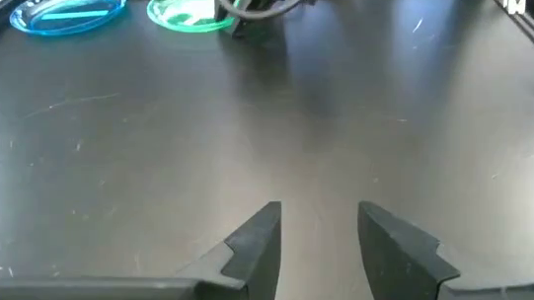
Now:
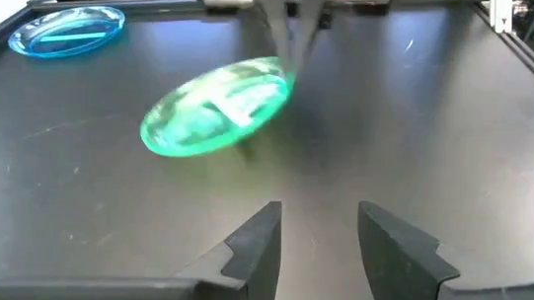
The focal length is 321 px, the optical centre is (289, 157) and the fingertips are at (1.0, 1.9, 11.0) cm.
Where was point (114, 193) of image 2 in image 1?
[115, 172]
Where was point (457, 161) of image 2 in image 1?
[464, 143]
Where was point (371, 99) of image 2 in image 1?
[377, 80]
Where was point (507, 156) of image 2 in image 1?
[516, 139]
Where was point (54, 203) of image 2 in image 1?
[56, 179]
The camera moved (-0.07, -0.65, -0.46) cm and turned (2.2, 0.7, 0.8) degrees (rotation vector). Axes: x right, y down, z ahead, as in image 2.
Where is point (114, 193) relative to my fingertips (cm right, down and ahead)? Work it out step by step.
Same point in image 1: (115, 172)
Lens distortion: small
Corrected for the turn = (115, 172) rotated by (-2.2, -0.7, -0.8) degrees = (110, 187)
Disparity in y = 187 - 193 = -6 px, too small to triangulate
Depth ≈ 26.8 cm
Right of the camera ≈ -14.8 cm
Down from the camera ≈ 3.0 cm
Offset = (right, down, depth) - fingertips = (-14.8, 3.0, 26.8) - (1.0, 1.9, 11.0) = (-15.8, 1.1, 15.8) cm
Between the fingers? no
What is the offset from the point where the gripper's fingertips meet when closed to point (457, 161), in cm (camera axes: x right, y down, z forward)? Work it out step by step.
Same point in image 1: (464, 143)
Lens distortion: small
Corrected for the turn = (464, 143) rotated by (-2.2, -0.7, -0.8) degrees = (459, 153)
Disparity in y = 153 - 161 = -8 px, too small to triangulate
Depth ≈ 27.7 cm
Right of the camera ≈ 14.7 cm
Down from the camera ≈ 0.3 cm
Offset = (right, down, depth) - fingertips = (14.7, 0.3, 27.7) - (1.0, 1.9, 11.0) = (13.7, -1.6, 16.7) cm
Between the fingers? no
